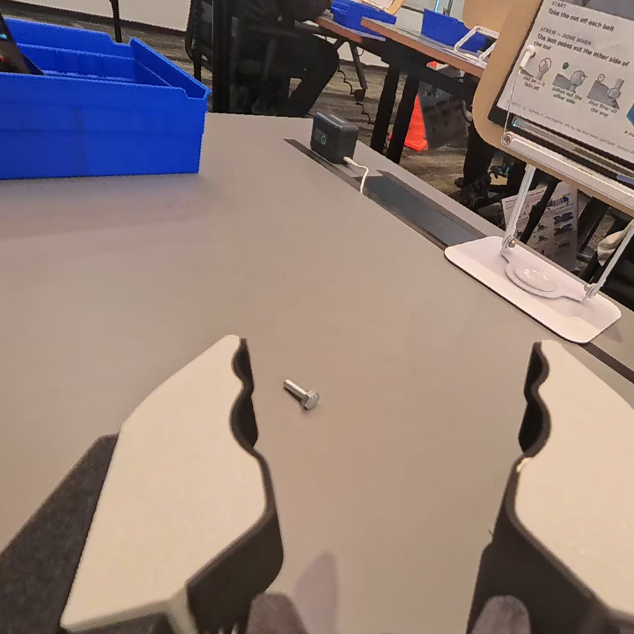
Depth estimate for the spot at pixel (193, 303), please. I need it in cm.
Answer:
42.4 centimeters
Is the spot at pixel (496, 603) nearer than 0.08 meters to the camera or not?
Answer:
yes
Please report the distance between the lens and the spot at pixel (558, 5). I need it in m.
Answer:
0.471 meters
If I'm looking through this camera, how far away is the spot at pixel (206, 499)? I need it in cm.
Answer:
7.5 centimeters
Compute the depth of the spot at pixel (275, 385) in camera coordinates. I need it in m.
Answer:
0.357 meters
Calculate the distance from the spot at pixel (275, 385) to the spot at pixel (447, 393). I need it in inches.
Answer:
5.9 inches
